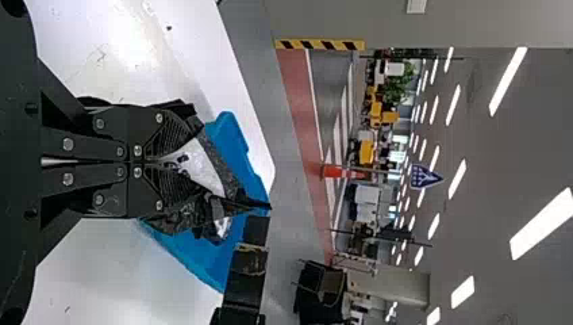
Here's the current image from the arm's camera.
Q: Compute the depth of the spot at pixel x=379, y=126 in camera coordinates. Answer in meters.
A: 9.013m.
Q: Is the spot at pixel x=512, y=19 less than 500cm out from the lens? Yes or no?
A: Yes.
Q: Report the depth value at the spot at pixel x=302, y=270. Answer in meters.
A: 4.781m.
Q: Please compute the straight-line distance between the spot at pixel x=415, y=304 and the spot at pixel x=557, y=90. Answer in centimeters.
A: 479.1cm.
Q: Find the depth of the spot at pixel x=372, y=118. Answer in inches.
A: 353.0in.
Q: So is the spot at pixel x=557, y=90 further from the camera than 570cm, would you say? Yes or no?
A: No.
